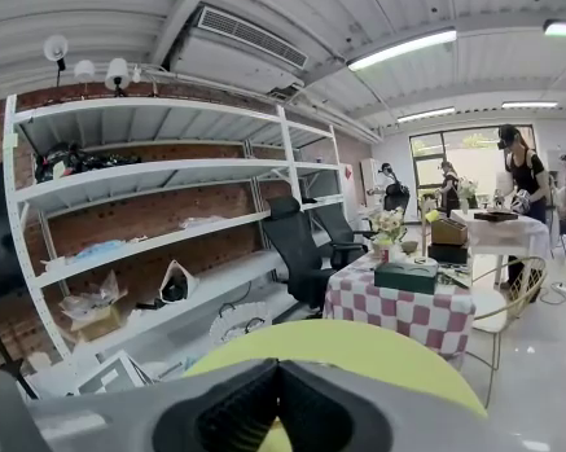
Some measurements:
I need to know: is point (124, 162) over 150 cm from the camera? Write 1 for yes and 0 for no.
0
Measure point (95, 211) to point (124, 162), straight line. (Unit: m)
0.66 m
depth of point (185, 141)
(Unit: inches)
68 in
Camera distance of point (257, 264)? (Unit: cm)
169 cm
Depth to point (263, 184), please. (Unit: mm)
2455 mm
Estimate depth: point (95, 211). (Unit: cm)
120 cm
